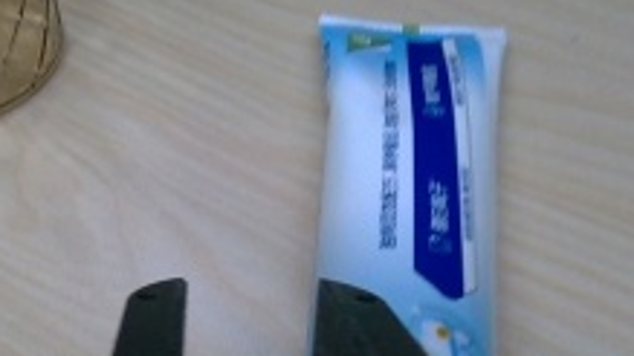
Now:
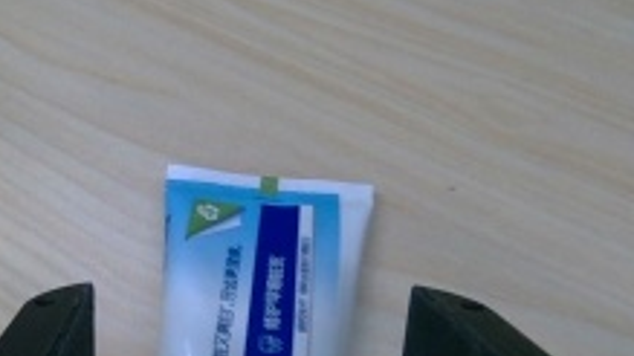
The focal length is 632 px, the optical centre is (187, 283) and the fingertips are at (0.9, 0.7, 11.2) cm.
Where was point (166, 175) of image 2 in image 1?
[318, 22]
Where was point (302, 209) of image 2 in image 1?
[444, 41]
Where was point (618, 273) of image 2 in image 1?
out of view
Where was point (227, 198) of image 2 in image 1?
[375, 33]
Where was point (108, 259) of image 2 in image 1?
[268, 88]
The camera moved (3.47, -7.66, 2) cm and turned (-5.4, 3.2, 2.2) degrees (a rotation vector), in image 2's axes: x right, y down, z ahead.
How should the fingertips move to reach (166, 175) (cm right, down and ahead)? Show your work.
Match in image 1: (318, 22)
Lens distortion: small
With the camera's turn undone = (318, 22) rotated by (5.4, -3.2, -2.2) degrees = (275, -52)
Disparity in y = -52 - 175 = -227 px
Pixels from centre = -52 - 283 = -335 px
Depth = (focal length * move down - pixels from centre * move ahead) / disparity = (632 * (-7.66) - (-335) * 2) / (-227) = (-4841.12 - (-670)) / (-227) = -4171.12 / (-227) = 18.4 cm
Right of the camera = (x - centre x) * depth / focal length = (166 - 187) * 18.4 / 632 = -0.6 cm
Down from the camera = (y - centre y) * depth / focal length = (175 - 283) * 18.4 / 632 = -3.1 cm
Offset = (right, down, depth) - fingertips = (-0.6, -3.1, 18.4) - (0.9, 0.7, 11.2) = (-1.5, -3.8, 7.2) cm
Is that point where the fingertips would close? no
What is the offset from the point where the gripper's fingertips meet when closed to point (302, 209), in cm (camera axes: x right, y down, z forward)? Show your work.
Match in image 1: (444, 41)
Lens distortion: small
With the camera's turn undone = (444, 41) rotated by (5.4, -3.2, -2.2) degrees = (403, -34)
Disparity in y = -34 - 209 = -243 px
Pixels from centre = -34 - 283 = -317 px
Depth = (focal length * move down - pixels from centre * move ahead) / disparity = (632 * (-7.66) - (-317) * 2) / (-243) = (-4841.12 - (-634)) / (-243) = -4207.12 / (-243) = 17.3 cm
Right of the camera = (x - centre x) * depth / focal length = (302 - 187) * 17.3 / 632 = 3.1 cm
Down from the camera = (y - centre y) * depth / focal length = (209 - 283) * 17.3 / 632 = -2.0 cm
Offset = (right, down, depth) - fingertips = (3.1, -2.0, 17.3) - (0.9, 0.7, 11.2) = (2.2, -2.7, 6.1) cm
Is that point where the fingertips would close? no
